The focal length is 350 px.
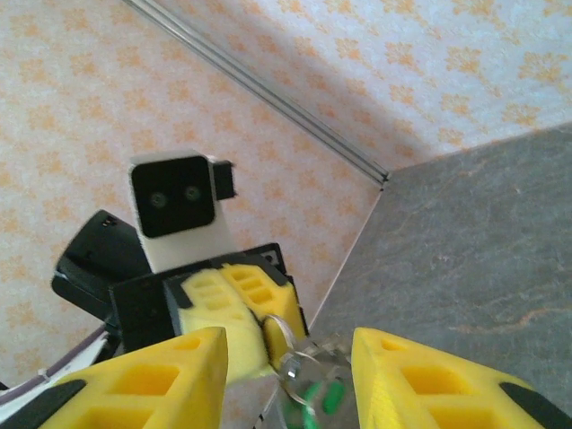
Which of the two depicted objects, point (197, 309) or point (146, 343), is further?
point (146, 343)

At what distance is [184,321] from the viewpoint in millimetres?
140

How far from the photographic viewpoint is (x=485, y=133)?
58.3 centimetres

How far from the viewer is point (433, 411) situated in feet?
0.188

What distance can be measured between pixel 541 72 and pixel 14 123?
911mm

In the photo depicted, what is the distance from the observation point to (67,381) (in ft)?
0.213

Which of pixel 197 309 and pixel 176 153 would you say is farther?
pixel 176 153

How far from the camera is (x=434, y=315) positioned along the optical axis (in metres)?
0.490

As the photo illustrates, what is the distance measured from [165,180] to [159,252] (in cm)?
4.0

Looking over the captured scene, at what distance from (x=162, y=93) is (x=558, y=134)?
2.431 ft

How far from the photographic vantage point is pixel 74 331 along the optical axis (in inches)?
28.70

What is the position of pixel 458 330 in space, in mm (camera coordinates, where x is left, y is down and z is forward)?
(-219, 148, 442)

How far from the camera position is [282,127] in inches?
33.92

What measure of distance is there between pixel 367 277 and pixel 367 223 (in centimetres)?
16.9

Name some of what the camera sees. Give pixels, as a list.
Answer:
- keyring [283, 328]
- keys [313, 387]

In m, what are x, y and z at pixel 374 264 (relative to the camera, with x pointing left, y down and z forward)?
(-0.176, 0.099, 0.701)

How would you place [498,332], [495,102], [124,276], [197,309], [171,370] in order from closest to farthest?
[171,370] < [197,309] < [124,276] < [498,332] < [495,102]

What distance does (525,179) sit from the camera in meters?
0.481
